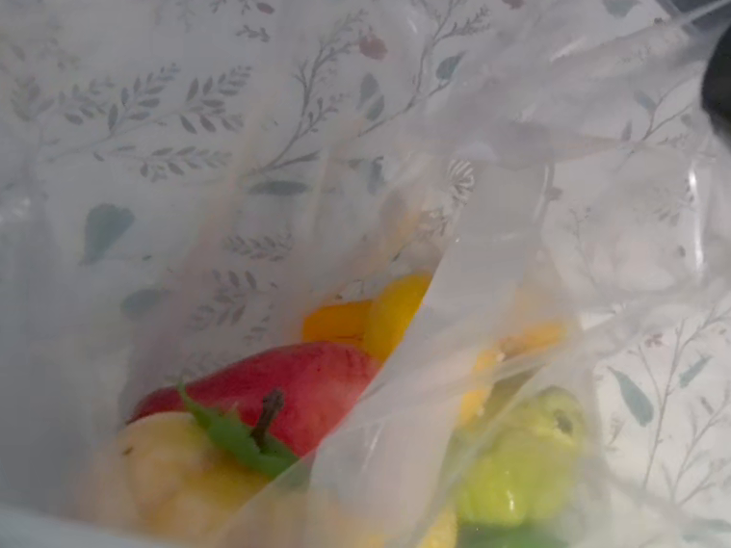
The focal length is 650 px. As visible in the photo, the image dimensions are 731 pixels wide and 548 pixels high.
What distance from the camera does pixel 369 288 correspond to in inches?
13.18

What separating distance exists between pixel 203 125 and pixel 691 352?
0.281 m

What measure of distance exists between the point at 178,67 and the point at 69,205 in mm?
90

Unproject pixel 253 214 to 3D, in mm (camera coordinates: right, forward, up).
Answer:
(-50, 347, 27)

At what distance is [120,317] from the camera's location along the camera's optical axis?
1.053 ft

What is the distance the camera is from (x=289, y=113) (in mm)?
374

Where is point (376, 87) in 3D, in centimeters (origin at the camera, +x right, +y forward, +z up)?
(1.0, 38.7, 10.0)

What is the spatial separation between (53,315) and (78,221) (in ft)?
0.143

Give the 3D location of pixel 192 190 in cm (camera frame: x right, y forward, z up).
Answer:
(-7.9, 35.0, 3.8)

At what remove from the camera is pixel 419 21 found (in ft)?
1.349

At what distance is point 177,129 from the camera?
1.194 ft

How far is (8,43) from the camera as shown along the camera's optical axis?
37.6 centimetres

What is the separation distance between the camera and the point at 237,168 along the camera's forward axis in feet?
1.174

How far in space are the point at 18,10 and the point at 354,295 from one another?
8.61 inches

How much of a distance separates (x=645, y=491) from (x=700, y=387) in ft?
0.216

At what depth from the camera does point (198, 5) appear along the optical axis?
0.399 meters

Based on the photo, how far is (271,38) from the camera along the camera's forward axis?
1.294ft
